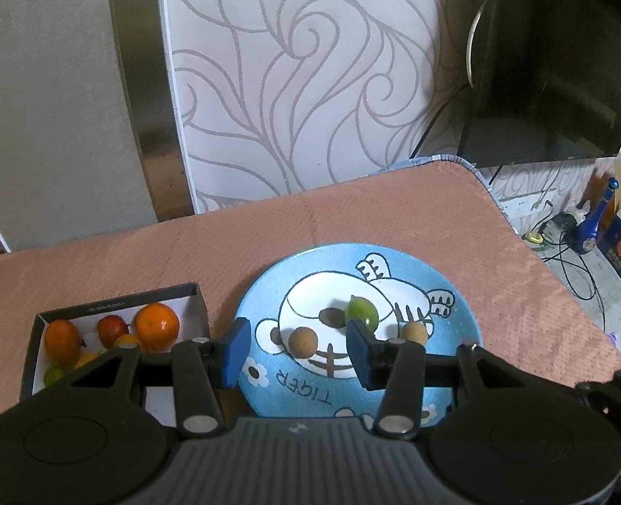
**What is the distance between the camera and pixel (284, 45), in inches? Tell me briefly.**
Looking through the camera, pixel (284, 45) is about 16 inches away.

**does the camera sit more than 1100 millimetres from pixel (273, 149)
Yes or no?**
No.

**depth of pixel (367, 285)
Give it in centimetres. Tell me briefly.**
The distance between the lens and pixel (367, 285) is 32 centimetres.

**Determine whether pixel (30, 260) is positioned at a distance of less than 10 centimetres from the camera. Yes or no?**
No.

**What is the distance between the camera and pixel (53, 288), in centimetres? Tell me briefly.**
Pixel (53, 288) appears at a camera distance of 31 centimetres.

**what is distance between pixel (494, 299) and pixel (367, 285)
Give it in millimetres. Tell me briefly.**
The real-world distance between pixel (494, 299) and pixel (367, 285) is approximately 145 millimetres.

